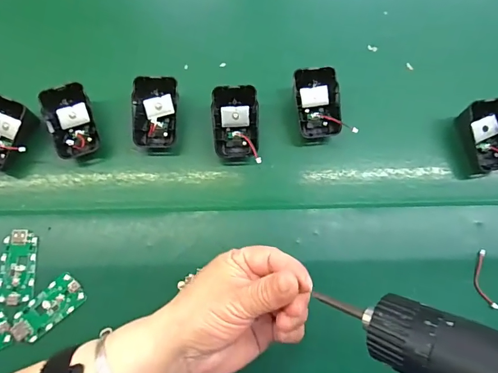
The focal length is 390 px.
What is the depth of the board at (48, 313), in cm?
34.6
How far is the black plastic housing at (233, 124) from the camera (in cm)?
38.3
